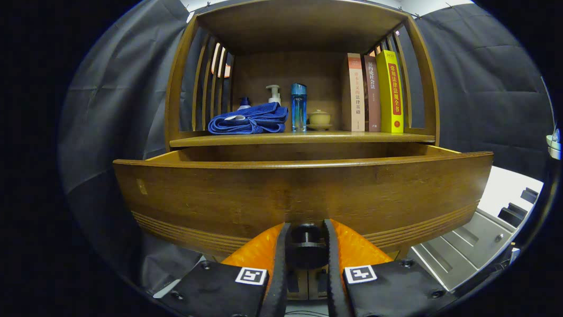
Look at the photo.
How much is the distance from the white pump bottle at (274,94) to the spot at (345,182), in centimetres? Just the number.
52.5
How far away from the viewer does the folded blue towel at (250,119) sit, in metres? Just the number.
0.372
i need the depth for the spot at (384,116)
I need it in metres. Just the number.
0.399
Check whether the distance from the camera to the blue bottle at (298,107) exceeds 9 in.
yes
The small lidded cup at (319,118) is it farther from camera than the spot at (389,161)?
yes
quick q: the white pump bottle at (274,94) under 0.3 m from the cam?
no
